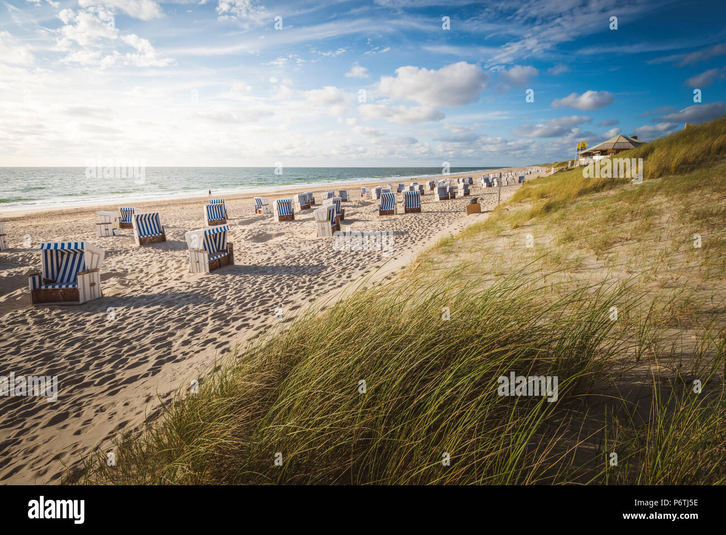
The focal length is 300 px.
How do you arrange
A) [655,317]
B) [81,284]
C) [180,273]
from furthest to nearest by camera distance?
1. [180,273]
2. [81,284]
3. [655,317]

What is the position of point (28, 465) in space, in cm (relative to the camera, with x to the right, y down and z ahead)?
(-275, 162, 246)

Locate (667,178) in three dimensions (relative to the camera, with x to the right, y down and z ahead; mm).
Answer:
(7988, -2343, 7871)

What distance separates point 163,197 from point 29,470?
3766cm

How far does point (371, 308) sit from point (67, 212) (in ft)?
94.3

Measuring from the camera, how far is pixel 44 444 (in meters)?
2.70

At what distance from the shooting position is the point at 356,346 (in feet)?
7.26

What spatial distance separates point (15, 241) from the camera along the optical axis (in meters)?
11.8

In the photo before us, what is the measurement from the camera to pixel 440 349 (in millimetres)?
2045

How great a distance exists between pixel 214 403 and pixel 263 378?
0.36 metres

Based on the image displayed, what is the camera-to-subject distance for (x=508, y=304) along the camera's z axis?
2.40 m

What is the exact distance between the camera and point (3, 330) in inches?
193

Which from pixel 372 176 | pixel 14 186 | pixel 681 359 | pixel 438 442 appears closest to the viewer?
pixel 438 442

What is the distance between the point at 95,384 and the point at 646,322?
225 inches

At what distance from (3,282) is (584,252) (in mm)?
12359

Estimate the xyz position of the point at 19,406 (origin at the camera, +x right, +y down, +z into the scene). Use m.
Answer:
(-3.64, 1.47, 3.18)

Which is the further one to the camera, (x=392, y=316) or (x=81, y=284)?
(x=81, y=284)

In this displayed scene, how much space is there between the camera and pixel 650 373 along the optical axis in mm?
2080

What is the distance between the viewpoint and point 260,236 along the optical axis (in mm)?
11758

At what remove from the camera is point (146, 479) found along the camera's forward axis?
1.77 metres

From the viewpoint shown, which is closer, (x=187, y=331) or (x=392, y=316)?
(x=392, y=316)

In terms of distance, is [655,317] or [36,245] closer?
[655,317]

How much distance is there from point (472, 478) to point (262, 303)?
4.71m
